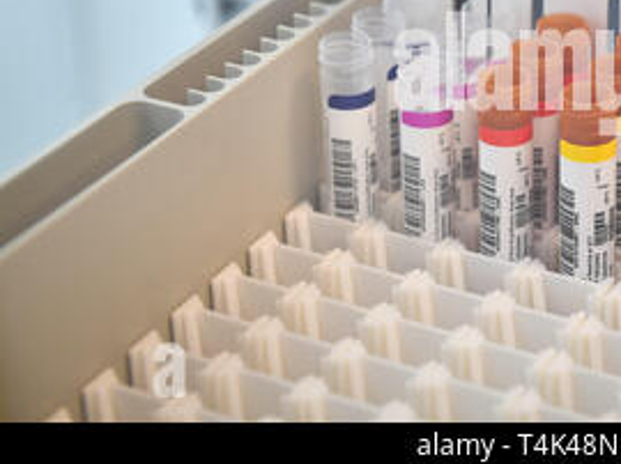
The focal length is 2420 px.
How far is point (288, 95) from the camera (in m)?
0.642
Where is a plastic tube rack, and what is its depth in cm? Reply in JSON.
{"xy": [408, 338], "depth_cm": 59.0}
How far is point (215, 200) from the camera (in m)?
0.616
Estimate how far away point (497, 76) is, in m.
0.625
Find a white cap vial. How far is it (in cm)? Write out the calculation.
Position in the image: (348, 122)
Edges: (346, 33), (353, 219)
Size in the image = √((353 - 346)² + (219 - 33)²) = 186 px
Actual size ≈ 4.9 cm
Distance from the camera = focal length · actual size / size in the image = 2420 · 4.9 / 186 = 63.8 cm
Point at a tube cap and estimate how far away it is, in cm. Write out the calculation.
Position in the image: (507, 93)
Edges: (504, 63), (507, 129)
Size in the image = √((507 - 504)² + (129 - 63)²) = 66 px
Actual size ≈ 1.7 cm
Distance from the camera = focal length · actual size / size in the image = 2420 · 1.7 / 66 = 62.3 cm
